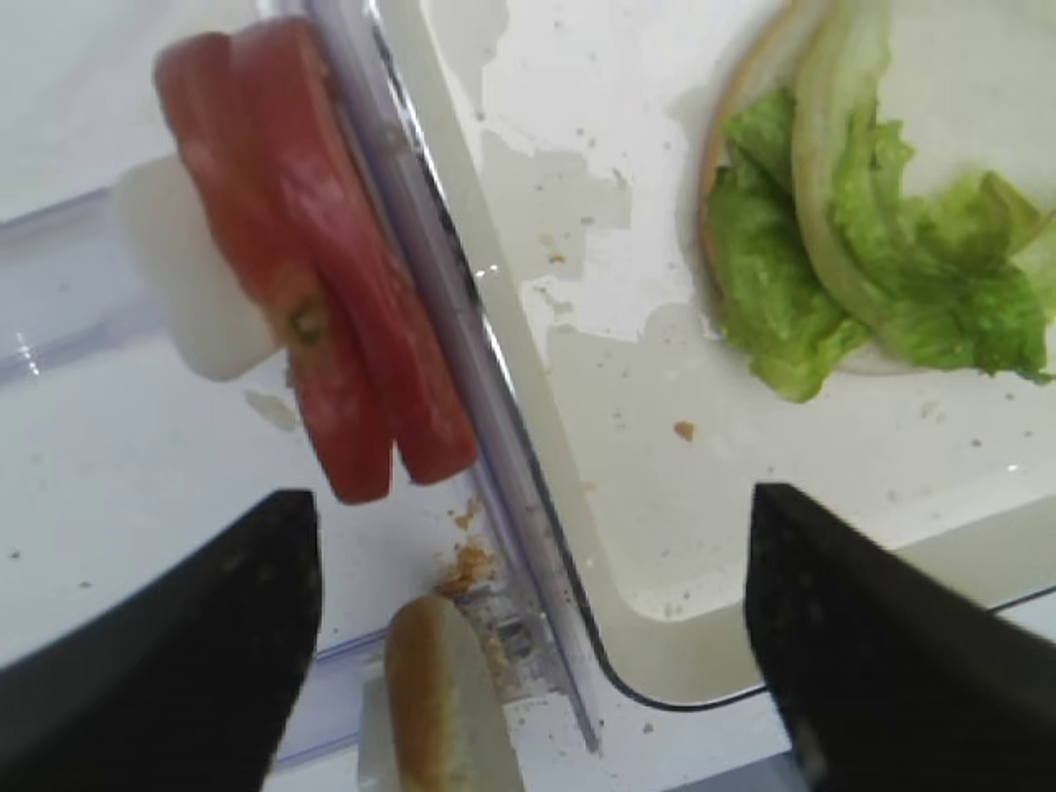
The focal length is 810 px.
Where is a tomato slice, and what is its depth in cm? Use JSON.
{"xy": [281, 66], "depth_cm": 13.1}
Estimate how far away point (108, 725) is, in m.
0.063
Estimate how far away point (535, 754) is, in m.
0.260
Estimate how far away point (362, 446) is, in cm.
15.3
